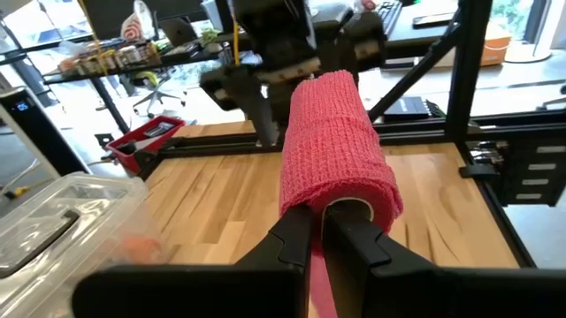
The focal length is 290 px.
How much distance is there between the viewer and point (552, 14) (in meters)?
2.516

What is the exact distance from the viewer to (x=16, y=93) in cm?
138.5

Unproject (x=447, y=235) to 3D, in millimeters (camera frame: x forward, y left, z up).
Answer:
(443, -253, -114)

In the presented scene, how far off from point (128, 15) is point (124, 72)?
1.610 m

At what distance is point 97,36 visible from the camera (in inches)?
133.15

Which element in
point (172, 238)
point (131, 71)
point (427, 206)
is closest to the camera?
point (427, 206)

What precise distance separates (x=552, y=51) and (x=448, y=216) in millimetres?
3334

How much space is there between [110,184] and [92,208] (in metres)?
0.048

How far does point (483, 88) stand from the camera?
2.412 metres

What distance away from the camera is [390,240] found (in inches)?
2.72

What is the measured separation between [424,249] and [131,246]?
0.452 meters

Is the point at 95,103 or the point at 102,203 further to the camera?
the point at 95,103

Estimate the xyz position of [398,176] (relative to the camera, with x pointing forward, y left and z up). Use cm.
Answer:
(57.3, -22.7, -2.8)

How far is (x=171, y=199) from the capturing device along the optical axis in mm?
656

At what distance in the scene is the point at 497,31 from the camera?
270.8 centimetres

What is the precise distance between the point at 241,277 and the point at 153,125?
3.000 meters

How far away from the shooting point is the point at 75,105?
401.6 cm

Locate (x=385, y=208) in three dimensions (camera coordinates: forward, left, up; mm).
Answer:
(98, -34, -16)

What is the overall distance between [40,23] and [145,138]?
2.583 meters

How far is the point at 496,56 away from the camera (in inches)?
103.61

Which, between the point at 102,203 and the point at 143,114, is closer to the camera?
the point at 102,203

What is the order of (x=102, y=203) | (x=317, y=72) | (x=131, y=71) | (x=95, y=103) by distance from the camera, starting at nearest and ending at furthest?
(x=317, y=72) → (x=102, y=203) → (x=131, y=71) → (x=95, y=103)

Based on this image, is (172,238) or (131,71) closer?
(172,238)
